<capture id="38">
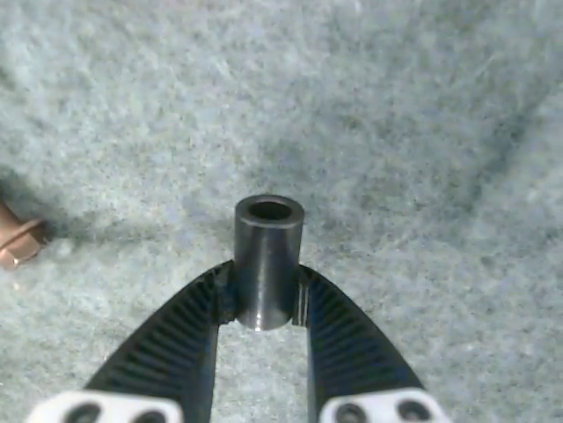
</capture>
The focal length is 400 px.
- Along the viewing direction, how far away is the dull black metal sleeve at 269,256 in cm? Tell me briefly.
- I'd say 10.7 cm.
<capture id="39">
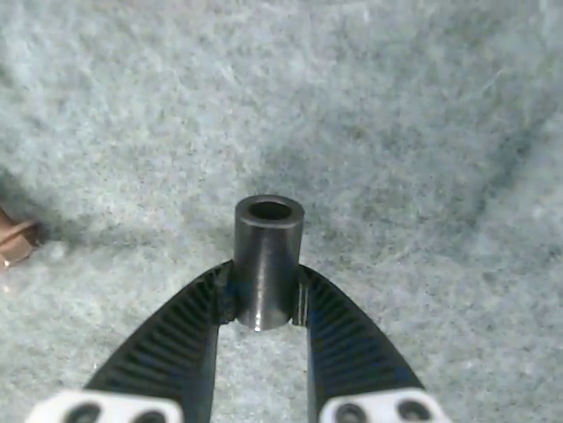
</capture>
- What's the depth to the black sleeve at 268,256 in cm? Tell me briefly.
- Maybe 10.7 cm.
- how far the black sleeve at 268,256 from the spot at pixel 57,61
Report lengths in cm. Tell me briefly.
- They're about 8.8 cm apart.
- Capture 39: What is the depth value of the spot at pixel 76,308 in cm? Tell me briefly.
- 14.7 cm from the camera.
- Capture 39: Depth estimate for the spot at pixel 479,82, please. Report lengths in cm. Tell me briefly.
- 11.9 cm or so.
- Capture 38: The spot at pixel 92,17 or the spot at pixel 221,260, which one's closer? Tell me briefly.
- I'd say the spot at pixel 92,17.
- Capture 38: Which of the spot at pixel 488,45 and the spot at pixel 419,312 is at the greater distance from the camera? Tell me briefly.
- That would be the spot at pixel 419,312.
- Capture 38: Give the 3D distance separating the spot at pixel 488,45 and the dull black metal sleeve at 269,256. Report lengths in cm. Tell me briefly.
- Straight line: 9.0 cm.
